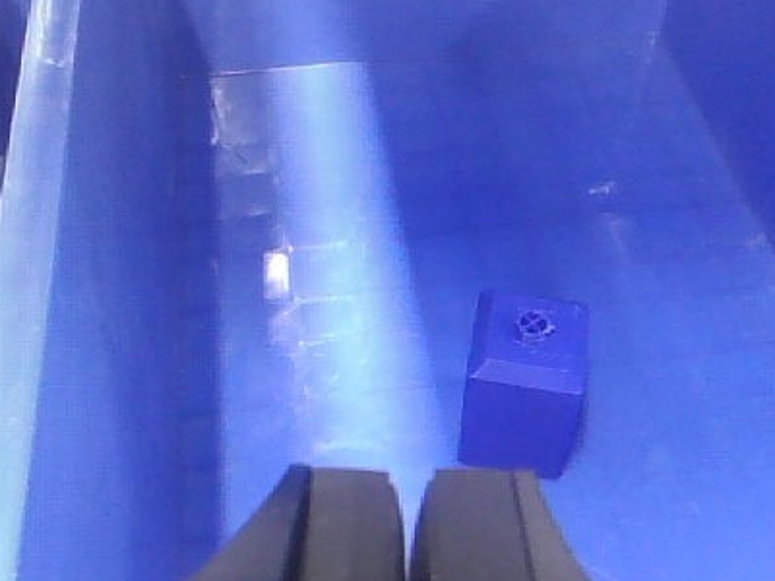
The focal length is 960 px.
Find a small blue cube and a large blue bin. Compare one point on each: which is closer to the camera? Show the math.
Small blue cube: pixel (524, 384), depth ~ 35.6 cm
Large blue bin: pixel (95, 277), depth ~ 31.8 cm
Compare the depths: 31.8 < 35.6
Answer: large blue bin
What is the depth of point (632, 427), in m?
0.425
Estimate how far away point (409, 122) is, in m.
0.559
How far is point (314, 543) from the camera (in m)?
0.105
